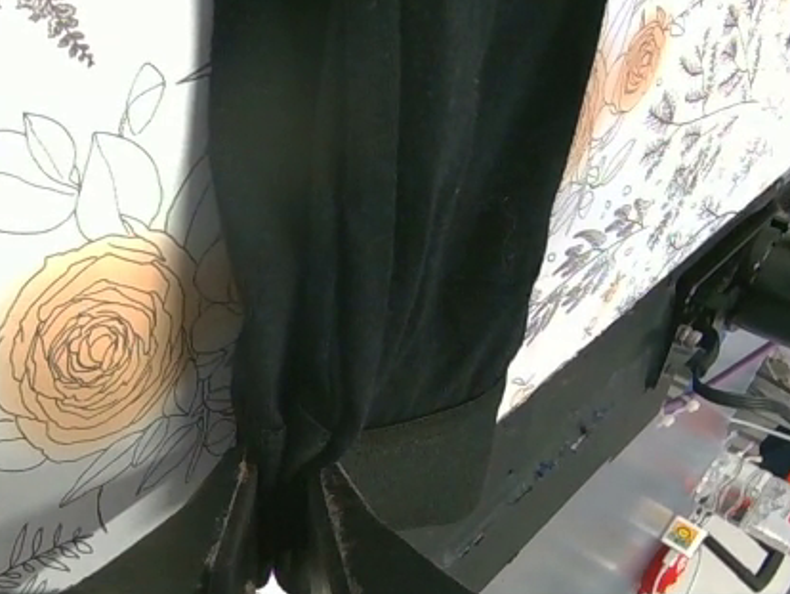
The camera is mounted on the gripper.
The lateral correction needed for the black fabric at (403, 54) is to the right.
